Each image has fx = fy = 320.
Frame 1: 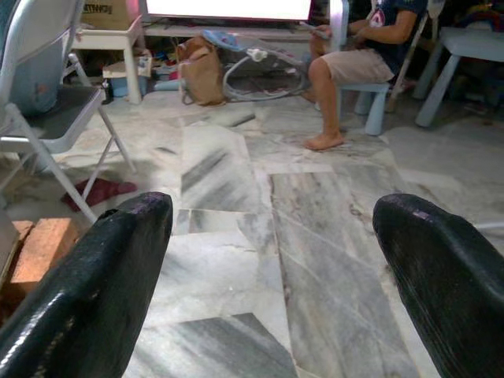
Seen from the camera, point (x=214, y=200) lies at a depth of 125 cm.
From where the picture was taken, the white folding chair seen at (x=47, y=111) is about 93 cm away.
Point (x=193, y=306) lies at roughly 91 cm from the camera.
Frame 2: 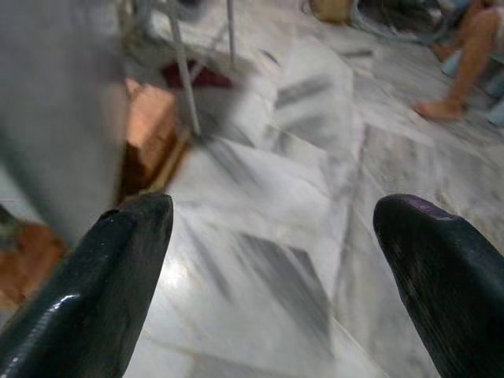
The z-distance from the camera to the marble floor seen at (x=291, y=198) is 100 cm.
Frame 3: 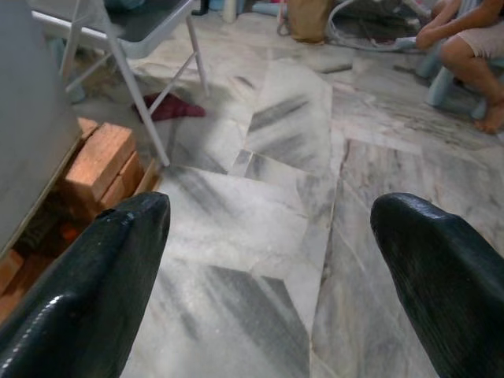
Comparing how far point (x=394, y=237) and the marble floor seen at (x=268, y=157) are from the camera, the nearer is point (x=394, y=237).
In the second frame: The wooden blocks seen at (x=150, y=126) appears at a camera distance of 79 cm.
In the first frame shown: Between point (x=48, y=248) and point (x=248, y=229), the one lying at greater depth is point (x=248, y=229).
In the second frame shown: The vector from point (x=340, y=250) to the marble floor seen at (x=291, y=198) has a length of 21 cm.
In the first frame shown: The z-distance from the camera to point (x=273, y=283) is 98 cm.
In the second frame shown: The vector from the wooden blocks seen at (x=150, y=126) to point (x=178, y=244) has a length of 31 cm.
